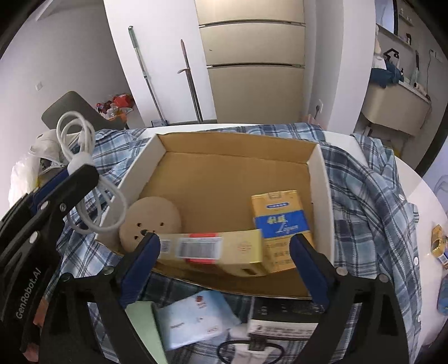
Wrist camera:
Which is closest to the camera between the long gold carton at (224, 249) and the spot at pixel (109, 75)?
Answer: long gold carton at (224, 249)
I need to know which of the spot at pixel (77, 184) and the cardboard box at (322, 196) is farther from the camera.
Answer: cardboard box at (322, 196)
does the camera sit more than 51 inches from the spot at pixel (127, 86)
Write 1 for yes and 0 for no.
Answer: 1
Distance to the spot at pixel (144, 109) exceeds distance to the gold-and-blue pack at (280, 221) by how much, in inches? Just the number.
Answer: 54.2
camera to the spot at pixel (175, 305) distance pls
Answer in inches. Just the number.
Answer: 4.7
